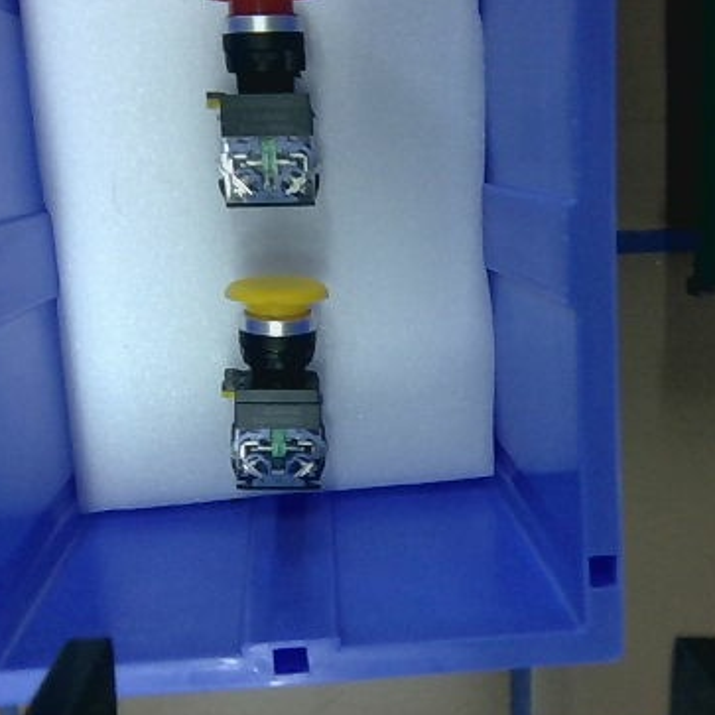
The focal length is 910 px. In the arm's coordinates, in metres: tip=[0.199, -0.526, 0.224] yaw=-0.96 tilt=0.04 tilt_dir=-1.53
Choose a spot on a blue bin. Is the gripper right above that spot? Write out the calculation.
Blue bin: pixel (493, 572)
Spot straight below the gripper: (346, 400)
Offset right in the image ≈ 0.046 m
Offset up in the image ≈ -0.046 m
Image right, in the arm's axes = (cos(yaw), sin(yaw)) = (cos(-0.96), sin(-0.96)) = (0.574, -0.819)
Image up, in the arm's axes = (-sin(yaw), cos(yaw)) = (0.819, 0.574)
Move = offset right × image right + offset up × image up = 0.046 × (0.574, -0.819) + (-0.046) × (0.819, 0.574) = (-0.011, -0.064) m
New position = tip + move = (0.199, -0.526) + (-0.011, -0.064) = (0.188, -0.590) m
Distance to move = √((-0.011)² + (-0.064)²) = 0.065 m
Lined up (within 0.02 m)? 0.065 ≥ 0.02, so no
